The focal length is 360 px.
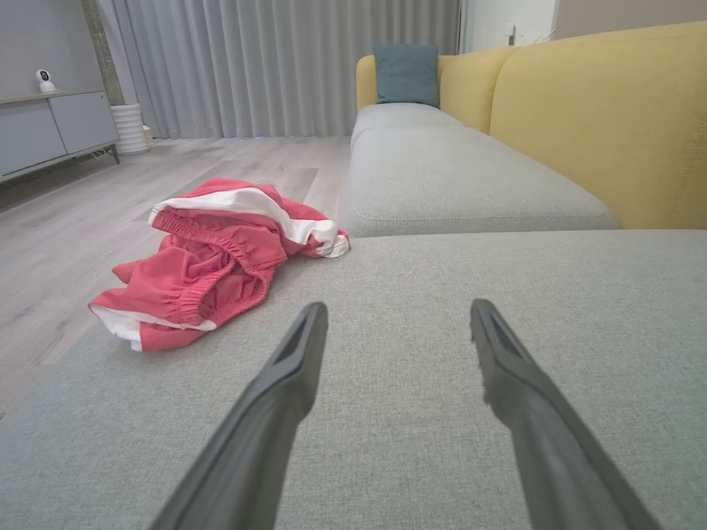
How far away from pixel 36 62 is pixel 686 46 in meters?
3.41

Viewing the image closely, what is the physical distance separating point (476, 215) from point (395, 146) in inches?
21.15

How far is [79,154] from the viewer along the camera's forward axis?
7.974 feet

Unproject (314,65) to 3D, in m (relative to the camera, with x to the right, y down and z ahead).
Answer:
(-0.356, -1.845, 3.444)

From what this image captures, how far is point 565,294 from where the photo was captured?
0.32 m

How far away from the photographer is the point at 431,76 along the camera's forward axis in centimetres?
256.8

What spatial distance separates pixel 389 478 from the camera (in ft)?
0.65

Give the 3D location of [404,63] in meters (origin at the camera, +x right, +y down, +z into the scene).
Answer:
(0.362, -1.418, 2.543)

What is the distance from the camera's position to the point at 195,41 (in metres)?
3.37

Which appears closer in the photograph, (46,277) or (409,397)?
(409,397)

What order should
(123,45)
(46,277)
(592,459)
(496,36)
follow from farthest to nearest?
(123,45) > (496,36) > (46,277) > (592,459)

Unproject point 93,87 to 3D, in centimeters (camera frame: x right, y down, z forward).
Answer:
(-201.2, -137.5, 300.1)

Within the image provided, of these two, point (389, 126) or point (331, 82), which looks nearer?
point (389, 126)

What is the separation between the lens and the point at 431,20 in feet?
10.62

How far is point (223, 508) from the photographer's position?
0.176ft

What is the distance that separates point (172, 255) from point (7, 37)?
305.4 centimetres

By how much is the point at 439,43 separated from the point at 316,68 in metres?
1.17

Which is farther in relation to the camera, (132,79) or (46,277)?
(132,79)

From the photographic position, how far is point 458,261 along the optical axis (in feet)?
1.32

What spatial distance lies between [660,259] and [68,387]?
0.59 metres

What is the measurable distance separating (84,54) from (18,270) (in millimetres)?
2422

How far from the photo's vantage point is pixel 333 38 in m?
3.34

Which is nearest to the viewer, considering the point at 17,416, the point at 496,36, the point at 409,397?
the point at 409,397
